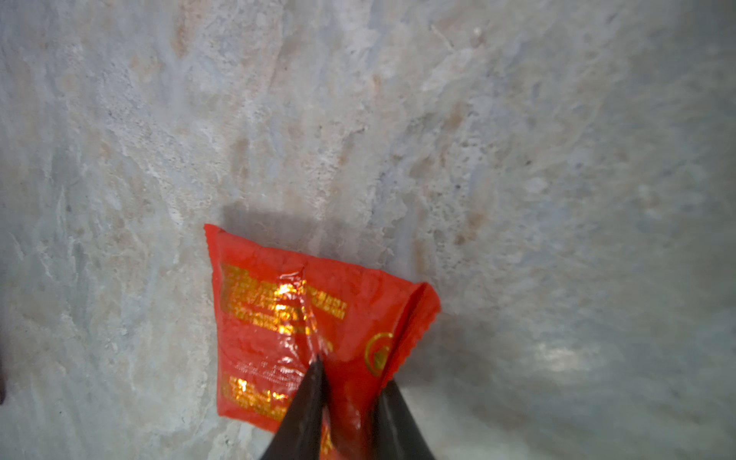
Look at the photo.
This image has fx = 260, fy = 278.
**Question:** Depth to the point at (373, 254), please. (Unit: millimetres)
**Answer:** 100mm.

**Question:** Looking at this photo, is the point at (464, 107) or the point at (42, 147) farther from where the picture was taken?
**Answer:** The point at (42, 147).

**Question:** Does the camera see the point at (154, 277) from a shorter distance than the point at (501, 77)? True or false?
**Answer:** False.

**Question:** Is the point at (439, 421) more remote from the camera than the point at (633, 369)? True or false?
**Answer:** True.

